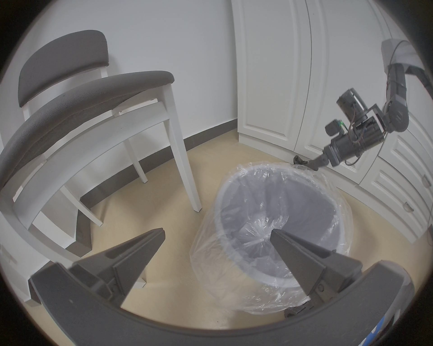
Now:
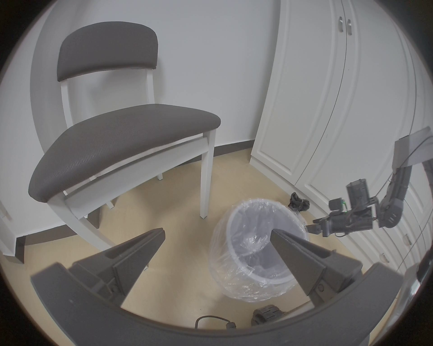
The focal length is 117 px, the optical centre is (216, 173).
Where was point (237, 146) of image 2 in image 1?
[221, 128]
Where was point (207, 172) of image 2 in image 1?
[179, 149]
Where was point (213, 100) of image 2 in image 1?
[181, 83]
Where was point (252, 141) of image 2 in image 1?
[236, 119]
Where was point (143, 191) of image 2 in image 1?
[129, 199]
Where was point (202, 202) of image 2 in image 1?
[188, 191]
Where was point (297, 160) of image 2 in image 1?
[289, 122]
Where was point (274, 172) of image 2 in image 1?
[267, 143]
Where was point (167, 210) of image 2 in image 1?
[156, 212]
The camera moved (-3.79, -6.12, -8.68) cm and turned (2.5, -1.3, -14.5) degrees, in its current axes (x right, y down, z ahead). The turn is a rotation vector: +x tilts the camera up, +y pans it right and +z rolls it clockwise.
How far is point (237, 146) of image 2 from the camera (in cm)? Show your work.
Match in image 1: (221, 128)
Lens distortion: small
Corrected for the turn = (221, 128) rotated by (-2.5, 1.3, 14.5) degrees = (234, 137)
Shift in y = 137 − 146 = -9 px, too small to triangulate
Depth by eye ≈ 107.1 cm
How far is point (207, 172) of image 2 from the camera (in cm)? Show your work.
Match in image 1: (179, 149)
Lens distortion: small
Corrected for the turn = (179, 149) rotated by (-2.5, 1.3, 14.5) degrees = (189, 146)
Shift in y = 146 − 172 = -26 px
Pixels from centre = 146 − 173 = -27 px
Depth = (focal length × move down − pixels from centre × move ahead) ÷ shift = (117 × (-6.12) − (-27) × (-8.68)) ÷ (-26) = (-716.04 − 234.36) ÷ (-26) = -950.4 ÷ (-26) = 36.6 cm
